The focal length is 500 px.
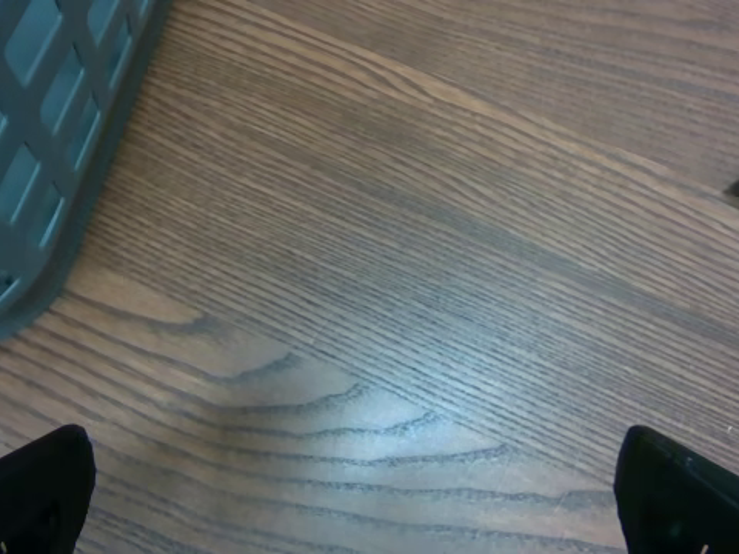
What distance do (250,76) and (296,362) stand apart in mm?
146

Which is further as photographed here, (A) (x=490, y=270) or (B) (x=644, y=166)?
(B) (x=644, y=166)

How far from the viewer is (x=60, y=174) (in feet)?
0.52

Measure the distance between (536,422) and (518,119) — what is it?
0.15 meters

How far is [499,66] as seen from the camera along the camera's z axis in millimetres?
272

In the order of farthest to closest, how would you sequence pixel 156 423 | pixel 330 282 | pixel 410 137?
pixel 410 137
pixel 330 282
pixel 156 423

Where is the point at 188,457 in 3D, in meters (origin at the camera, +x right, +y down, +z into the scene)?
(-0.069, 0.069, 0.187)

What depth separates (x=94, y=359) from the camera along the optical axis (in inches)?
7.63

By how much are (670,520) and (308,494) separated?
141 mm

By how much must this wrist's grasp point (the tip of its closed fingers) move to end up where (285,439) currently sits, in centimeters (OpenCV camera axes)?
(-2.8, 2.9, 9.9)

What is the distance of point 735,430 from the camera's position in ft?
0.72

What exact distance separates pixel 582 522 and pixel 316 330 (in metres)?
0.13

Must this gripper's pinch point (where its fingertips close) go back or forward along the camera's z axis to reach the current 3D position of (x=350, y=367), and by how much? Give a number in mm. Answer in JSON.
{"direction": "forward", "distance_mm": 112}

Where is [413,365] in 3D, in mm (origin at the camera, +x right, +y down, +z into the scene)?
(18, 37, 210)

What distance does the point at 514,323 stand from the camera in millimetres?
222

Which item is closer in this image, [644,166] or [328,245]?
[328,245]

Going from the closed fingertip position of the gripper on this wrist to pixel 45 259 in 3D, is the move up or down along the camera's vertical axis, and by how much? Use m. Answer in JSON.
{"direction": "up", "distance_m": 0.040}

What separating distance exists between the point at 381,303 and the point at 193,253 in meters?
0.08

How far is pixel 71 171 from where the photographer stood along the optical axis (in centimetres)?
16.6

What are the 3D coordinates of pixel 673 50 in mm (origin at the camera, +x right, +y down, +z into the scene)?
(174, -131, 293)

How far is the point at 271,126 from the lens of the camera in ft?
0.79

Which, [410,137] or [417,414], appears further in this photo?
[410,137]

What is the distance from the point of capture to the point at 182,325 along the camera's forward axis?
7.99 inches

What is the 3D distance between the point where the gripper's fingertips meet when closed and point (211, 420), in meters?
0.12

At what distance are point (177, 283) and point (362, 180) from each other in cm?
9.6

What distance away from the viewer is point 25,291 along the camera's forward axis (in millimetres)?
161

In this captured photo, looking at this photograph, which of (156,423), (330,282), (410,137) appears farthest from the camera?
(410,137)
